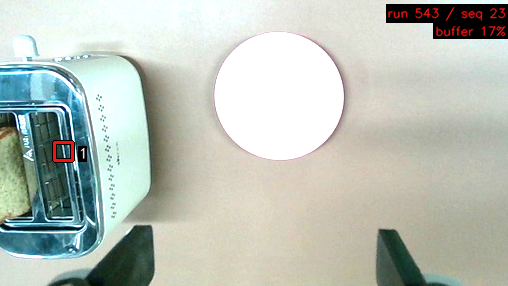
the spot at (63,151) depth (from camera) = 18.0 inches.
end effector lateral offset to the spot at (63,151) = Left by 10.4 inches.
